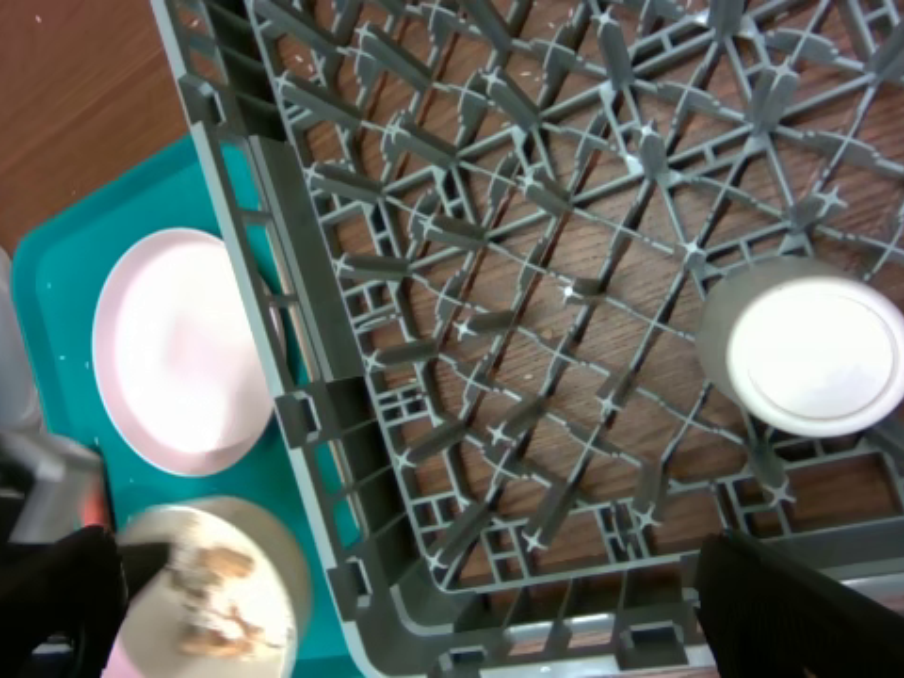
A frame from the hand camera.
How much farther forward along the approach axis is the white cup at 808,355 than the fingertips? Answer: Approximately 0.12 m.
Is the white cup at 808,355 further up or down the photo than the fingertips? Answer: The white cup at 808,355 is further up in the photo.
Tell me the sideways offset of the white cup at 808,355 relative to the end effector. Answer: Roughly 0.14 m to the right.
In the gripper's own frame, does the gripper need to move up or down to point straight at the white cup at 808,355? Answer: Move the gripper down.
